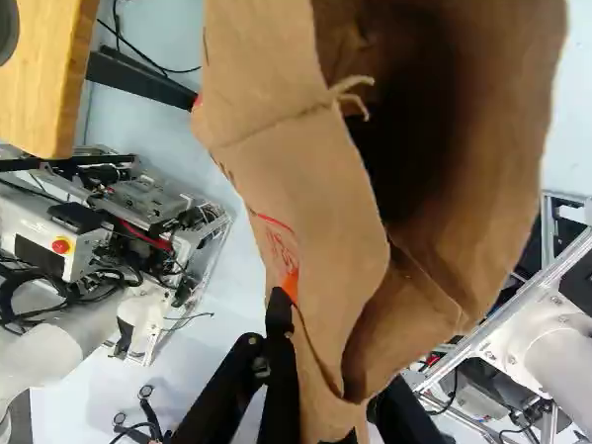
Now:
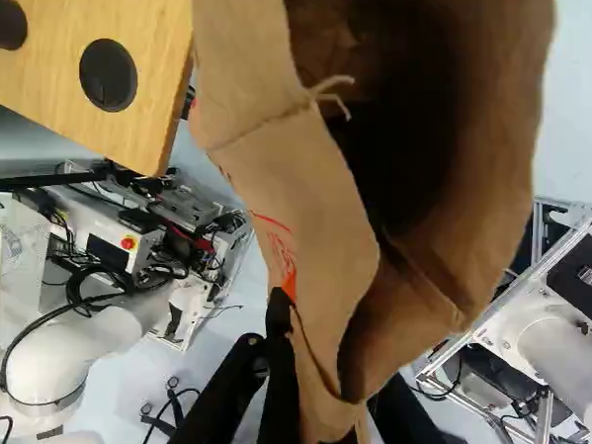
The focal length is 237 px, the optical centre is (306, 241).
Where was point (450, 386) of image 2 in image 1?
[446, 401]
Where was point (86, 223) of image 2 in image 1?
[11, 222]
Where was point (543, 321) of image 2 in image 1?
[553, 333]
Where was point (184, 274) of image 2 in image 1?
[137, 281]
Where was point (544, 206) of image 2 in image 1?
[553, 199]
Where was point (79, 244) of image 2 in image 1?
[6, 247]
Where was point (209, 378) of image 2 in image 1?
[186, 385]
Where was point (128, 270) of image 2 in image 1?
[66, 278]
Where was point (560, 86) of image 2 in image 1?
[562, 69]
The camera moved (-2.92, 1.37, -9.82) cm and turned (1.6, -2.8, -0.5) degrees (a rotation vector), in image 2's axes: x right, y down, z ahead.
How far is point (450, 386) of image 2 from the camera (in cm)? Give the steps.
In image 1: (446, 401)
Lens distortion: small
Without the rotation = (446, 401) rotated by (-1.6, 2.8, 0.5) degrees = (464, 417)
Disparity in y = 417 - 386 = 31 px
Pixels from centre = 417 - 241 = 176 px
Depth = (focal length * move down - pixels from centre * move ahead) / disparity = (237 * 1.37 - 176 * (-9.82)) / 31 = (324.69 - (-1728.32)) / 31 = 2053.01 / 31 = 66.2 cm
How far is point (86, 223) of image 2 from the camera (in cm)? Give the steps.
In image 1: (11, 222)
Lens distortion: too large to triangulate
Estimated depth ≈ 59.8 cm
